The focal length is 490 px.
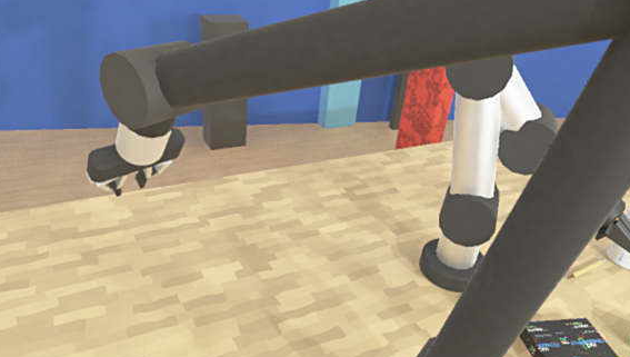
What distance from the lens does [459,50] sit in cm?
34.7

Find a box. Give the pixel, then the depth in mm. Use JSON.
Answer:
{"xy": [571, 351], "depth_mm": 699}

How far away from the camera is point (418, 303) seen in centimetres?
79.7

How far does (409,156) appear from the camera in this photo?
127.1 cm

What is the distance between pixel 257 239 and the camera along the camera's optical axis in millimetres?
906

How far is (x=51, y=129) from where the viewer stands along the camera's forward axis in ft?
8.61

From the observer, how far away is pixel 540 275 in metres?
0.38

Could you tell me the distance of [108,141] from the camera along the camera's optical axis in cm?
256.7

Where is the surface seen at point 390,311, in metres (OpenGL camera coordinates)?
(0.122, -0.215, -0.774)

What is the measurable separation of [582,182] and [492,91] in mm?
357

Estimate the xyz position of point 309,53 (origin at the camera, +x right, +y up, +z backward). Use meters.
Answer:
(-0.004, 0.103, -0.404)

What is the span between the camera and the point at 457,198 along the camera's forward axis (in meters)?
0.76
